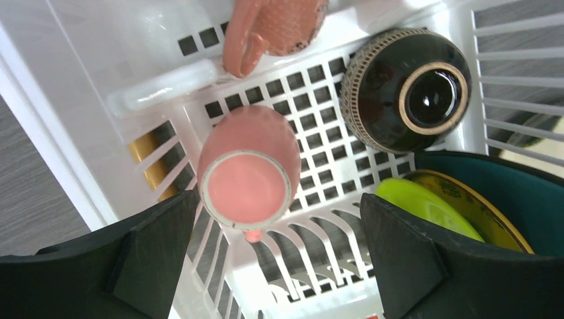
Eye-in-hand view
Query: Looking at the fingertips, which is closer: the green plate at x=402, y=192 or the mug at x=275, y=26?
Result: mug
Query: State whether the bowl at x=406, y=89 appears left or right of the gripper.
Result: right
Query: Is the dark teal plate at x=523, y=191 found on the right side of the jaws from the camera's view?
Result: yes
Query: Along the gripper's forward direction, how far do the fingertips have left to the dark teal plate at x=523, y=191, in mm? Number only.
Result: 19
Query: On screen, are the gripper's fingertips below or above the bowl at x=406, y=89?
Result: below
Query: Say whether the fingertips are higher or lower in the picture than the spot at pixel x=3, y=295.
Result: higher
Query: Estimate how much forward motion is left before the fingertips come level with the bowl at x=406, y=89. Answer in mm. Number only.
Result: 92
